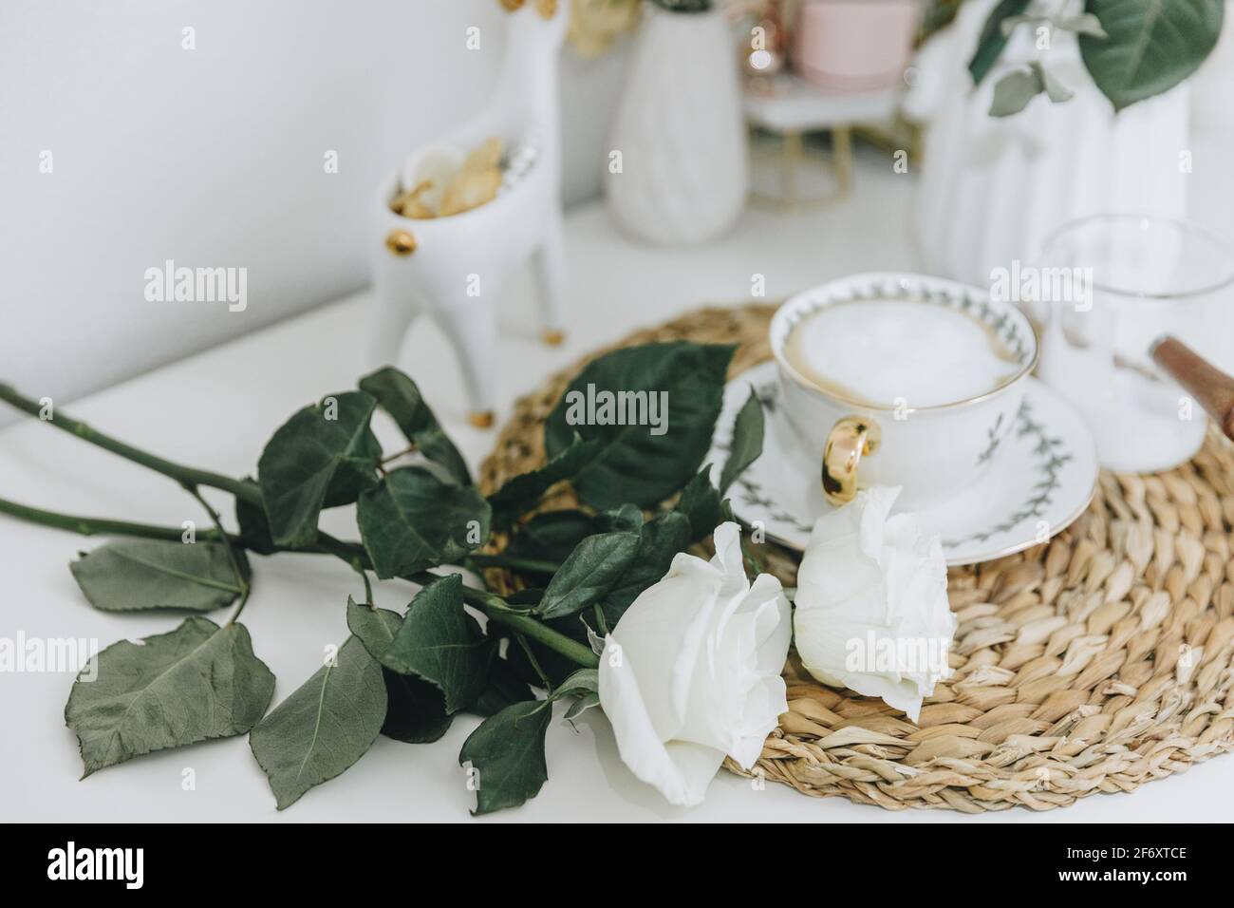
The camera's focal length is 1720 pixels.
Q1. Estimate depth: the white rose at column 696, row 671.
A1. About 0.538 m

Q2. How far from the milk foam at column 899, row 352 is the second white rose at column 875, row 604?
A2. About 0.124 m

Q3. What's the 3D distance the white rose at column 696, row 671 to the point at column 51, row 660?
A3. About 0.248 m

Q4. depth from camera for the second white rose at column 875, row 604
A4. About 0.558 m

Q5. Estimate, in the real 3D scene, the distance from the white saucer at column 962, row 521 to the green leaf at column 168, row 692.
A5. About 0.298 m

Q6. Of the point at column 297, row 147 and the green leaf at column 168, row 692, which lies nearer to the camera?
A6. The green leaf at column 168, row 692

